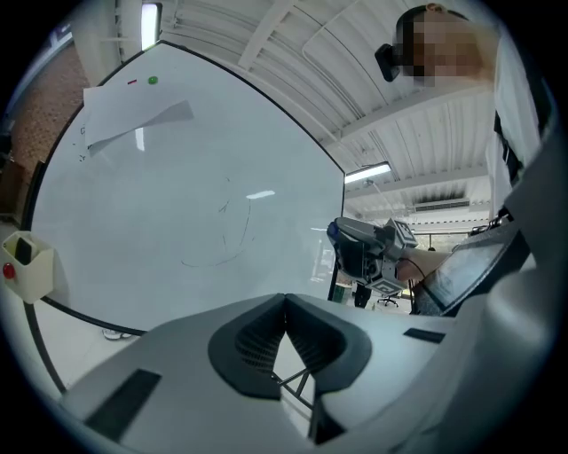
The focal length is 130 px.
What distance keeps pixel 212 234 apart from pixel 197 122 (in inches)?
13.35

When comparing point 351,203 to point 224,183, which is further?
point 351,203

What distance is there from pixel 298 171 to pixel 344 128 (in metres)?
1.80

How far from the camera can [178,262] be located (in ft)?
0.93

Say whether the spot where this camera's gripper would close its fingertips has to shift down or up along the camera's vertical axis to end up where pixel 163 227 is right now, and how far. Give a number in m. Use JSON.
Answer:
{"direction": "up", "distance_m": 0.048}

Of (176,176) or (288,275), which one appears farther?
(288,275)

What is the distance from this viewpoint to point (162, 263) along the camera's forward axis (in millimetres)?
257

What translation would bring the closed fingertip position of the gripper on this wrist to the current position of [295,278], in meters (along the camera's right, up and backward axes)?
(0.045, -0.181, -0.447)

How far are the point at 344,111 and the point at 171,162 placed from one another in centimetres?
209.4

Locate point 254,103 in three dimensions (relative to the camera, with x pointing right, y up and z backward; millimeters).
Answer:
(-118, 490, -418)

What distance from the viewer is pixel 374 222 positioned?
4.07m

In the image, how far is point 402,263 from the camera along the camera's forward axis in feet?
0.64

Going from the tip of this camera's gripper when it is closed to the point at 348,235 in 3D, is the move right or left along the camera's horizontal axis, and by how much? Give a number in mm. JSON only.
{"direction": "right", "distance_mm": 119}

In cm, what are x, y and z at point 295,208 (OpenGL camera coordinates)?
(5.1, 7.0, -55.9)

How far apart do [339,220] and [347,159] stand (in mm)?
2632

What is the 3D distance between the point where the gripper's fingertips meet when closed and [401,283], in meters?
0.22

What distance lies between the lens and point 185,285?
0.952 ft

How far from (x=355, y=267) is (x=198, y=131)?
537 millimetres

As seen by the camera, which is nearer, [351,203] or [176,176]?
[176,176]

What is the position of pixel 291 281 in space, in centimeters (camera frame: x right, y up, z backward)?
(3.3, -23.9, -54.0)

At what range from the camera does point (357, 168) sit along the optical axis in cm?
244.5

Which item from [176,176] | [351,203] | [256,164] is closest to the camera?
[176,176]

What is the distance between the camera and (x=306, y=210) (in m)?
0.60

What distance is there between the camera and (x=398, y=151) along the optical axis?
5.492 feet

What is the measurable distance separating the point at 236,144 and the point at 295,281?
1.885 feet

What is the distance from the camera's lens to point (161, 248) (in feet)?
0.85

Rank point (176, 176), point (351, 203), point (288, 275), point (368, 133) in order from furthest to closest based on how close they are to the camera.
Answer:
point (351, 203) > point (368, 133) > point (288, 275) > point (176, 176)
